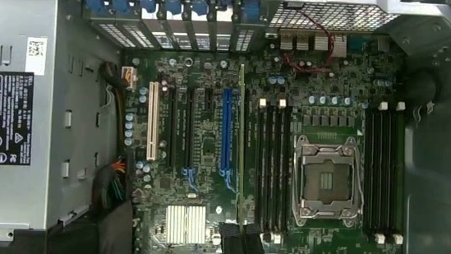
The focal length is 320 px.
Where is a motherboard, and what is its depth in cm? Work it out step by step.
Position in the image: (280, 140)
Opposite edges: (137, 158), (402, 160)
Apparent size = √((402 - 137)² + (160 - 158)²) = 265 px
True size ≈ 30.3 cm
Depth = focal length × true size / apparent size = 320 × 30.3 / 265 = 36.6 cm
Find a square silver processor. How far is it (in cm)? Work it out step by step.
Position in the image: (326, 174)
Opposite edges: (326, 145), (326, 218)
Apparent size = 218 - 145 = 73 px
True size ≈ 8.3 cm
Depth = focal length × true size / apparent size = 320 × 8.3 / 73 = 36.4 cm
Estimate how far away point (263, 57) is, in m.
0.37
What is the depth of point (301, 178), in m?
0.36
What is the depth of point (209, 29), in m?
0.28
